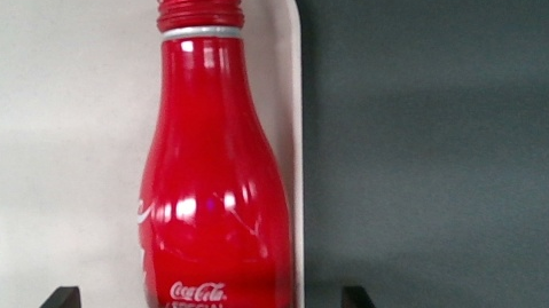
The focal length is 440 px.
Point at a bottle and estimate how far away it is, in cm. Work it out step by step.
Position in the image: (212, 211)
Endpoints: (138, 203), (283, 190)
Span in pixels = sqrt((283 - 138)^2 + (203 - 190)^2) = 146 px
Physical span: about 5.1 cm
Distance from the camera = focal length * physical span / span in pixels = 440 * 5.1 / 146 = 15.4 cm
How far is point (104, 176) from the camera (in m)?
0.189
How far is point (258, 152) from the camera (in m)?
0.150
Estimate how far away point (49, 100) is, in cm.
18.7
